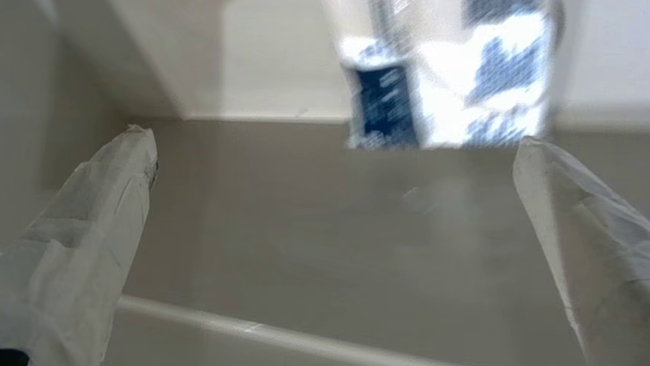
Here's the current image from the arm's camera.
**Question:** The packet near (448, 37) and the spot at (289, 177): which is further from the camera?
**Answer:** Looks like the spot at (289, 177).

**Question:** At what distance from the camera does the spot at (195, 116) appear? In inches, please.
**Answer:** Roughly 14.8 in.

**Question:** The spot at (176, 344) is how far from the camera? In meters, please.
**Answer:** Its depth is about 0.270 m.

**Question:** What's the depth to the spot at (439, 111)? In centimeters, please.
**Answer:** Estimated at 26.8 cm.

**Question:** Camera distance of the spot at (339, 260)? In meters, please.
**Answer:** It's about 0.279 m away.

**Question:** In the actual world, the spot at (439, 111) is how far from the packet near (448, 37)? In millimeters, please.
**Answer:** It's about 46 mm.

